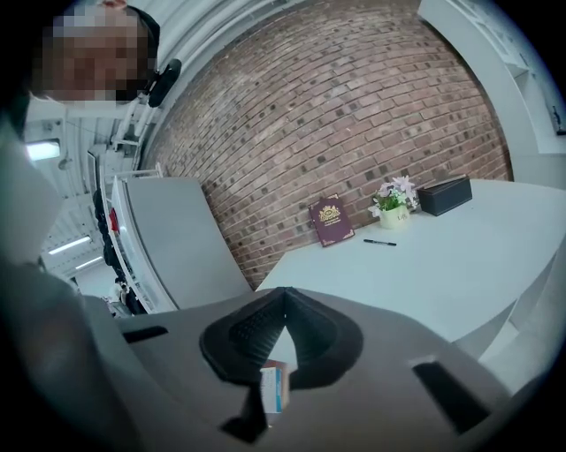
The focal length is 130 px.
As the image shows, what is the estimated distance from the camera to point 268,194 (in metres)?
0.761

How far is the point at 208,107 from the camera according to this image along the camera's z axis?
74.4cm

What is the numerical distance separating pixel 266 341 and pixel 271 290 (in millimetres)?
38

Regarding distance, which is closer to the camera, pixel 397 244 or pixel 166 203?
pixel 397 244

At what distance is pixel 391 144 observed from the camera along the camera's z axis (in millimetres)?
480

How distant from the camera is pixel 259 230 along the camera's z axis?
0.845 metres

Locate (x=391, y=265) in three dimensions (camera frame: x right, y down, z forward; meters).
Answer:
(0.281, 0.120, 0.287)

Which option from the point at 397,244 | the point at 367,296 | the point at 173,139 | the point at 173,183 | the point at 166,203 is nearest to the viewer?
the point at 367,296

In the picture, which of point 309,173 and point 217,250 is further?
point 217,250

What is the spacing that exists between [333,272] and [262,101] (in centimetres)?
94.2

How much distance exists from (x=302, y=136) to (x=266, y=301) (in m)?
0.730

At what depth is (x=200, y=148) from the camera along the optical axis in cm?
85.6

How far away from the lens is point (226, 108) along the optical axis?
2.302 feet

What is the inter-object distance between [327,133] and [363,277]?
25.13 inches

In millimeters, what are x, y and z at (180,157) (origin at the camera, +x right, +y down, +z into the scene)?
(-942, -569, 956)

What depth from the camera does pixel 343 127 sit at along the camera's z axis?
537mm

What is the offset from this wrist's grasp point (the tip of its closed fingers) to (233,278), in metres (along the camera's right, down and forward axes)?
(-0.345, 0.343, 0.719)

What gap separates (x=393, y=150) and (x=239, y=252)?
114.0cm

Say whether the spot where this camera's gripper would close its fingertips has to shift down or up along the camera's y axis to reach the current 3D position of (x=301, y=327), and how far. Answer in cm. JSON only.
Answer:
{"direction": "down", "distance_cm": 2.4}

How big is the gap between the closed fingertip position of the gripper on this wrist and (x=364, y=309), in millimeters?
70

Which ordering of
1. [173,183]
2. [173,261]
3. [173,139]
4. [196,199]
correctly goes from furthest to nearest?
[173,139], [196,199], [173,183], [173,261]

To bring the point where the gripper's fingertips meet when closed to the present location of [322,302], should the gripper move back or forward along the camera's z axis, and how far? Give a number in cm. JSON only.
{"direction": "back", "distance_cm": 2.9}

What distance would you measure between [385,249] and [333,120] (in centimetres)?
61.8

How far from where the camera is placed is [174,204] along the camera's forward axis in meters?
0.636

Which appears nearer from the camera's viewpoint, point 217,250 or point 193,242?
point 193,242

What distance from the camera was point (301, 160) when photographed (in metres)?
0.650

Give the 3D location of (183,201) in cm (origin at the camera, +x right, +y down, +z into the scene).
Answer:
(-62.0, -11.4, 69.4)
